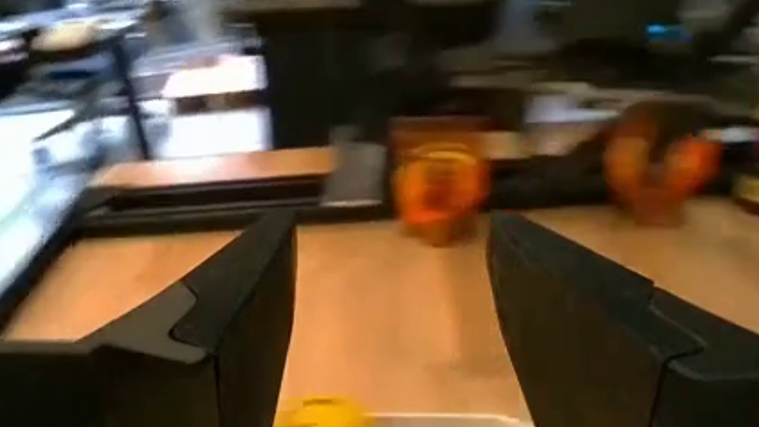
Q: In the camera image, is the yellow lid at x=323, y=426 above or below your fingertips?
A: below
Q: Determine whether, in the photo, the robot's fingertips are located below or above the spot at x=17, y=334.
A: above
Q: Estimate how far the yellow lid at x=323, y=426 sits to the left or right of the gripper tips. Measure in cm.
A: 1.0 left
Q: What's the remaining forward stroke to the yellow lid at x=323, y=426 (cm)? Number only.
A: 9.6
